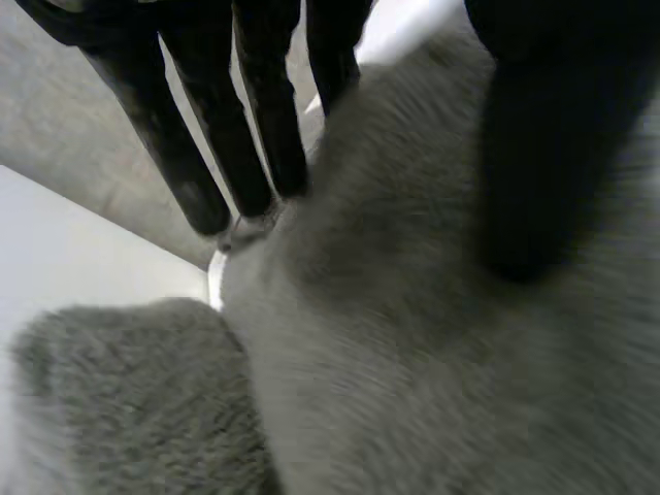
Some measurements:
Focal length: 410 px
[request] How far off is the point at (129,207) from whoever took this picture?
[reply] 483 mm
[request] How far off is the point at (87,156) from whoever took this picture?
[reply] 454 mm
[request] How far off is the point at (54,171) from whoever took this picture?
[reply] 448 mm
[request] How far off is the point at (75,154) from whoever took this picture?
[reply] 449 mm
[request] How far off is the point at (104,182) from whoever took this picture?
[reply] 467 mm
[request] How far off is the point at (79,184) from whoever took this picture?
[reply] 460 mm
